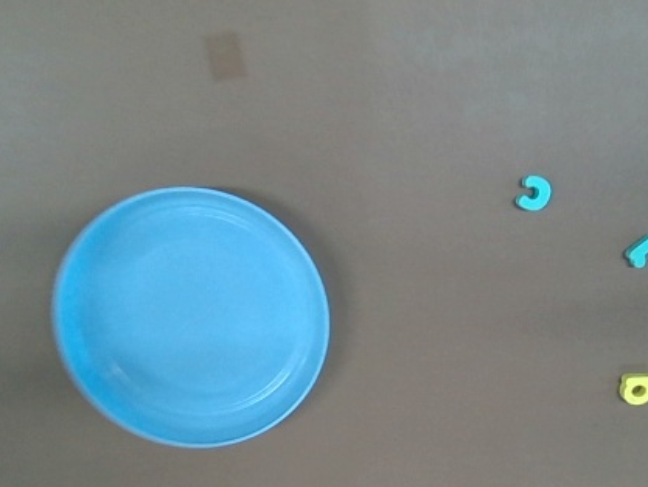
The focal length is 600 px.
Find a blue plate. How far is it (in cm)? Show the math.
Pixel: (193, 310)
Edges: (53, 317), (328, 317)
Size in the image = 328 - 53 = 275 px
Real size ≈ 19.9 cm
Distance from the camera = focal length * real size / size in the image = 600 * 19.9 / 275 = 43.4 cm
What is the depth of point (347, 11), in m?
0.41
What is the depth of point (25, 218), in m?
0.44
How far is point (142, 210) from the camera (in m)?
0.43
